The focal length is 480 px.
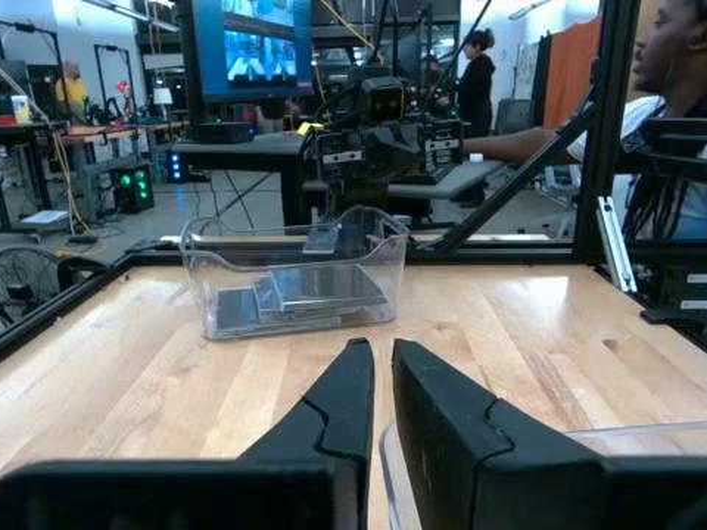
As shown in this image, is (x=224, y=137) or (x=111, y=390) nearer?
(x=111, y=390)

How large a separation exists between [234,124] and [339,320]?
84.3 centimetres

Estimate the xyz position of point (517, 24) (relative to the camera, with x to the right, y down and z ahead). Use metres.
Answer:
(1.232, -1.815, 3.642)

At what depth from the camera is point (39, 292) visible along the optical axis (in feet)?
5.687

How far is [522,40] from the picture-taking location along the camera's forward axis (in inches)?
145.44

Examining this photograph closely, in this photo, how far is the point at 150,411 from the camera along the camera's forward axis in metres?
0.409

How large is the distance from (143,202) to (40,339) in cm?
412.0

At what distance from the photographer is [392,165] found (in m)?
0.528

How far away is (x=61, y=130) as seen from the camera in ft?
11.722

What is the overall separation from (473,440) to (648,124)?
927 mm

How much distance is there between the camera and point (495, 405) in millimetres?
73

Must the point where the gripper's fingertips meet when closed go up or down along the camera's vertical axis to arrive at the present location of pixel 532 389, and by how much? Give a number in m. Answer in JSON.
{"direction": "down", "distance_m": 0.092}

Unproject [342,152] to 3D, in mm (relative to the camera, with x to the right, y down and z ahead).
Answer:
(-14, -130, 553)

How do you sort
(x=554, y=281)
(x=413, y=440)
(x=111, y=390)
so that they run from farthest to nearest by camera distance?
(x=554, y=281)
(x=111, y=390)
(x=413, y=440)

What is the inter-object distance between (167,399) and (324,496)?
0.438 meters

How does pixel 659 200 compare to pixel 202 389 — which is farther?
pixel 659 200

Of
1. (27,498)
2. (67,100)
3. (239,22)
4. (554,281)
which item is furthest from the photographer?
(67,100)

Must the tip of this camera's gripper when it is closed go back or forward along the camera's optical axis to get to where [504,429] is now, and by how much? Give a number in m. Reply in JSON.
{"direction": "back", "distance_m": 0.044}

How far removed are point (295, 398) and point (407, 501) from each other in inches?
5.78

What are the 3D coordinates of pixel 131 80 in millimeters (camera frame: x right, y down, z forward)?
(-2178, -1813, 4575)

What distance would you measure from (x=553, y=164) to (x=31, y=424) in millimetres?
776

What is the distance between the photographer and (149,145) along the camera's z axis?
464.0cm

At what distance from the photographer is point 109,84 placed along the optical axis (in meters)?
4.618

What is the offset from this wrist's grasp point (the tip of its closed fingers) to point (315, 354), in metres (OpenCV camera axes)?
(-0.046, 0.074, 0.391)

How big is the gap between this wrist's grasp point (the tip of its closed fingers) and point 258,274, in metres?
0.415

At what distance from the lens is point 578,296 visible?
2.066ft

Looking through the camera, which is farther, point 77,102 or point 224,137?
point 77,102
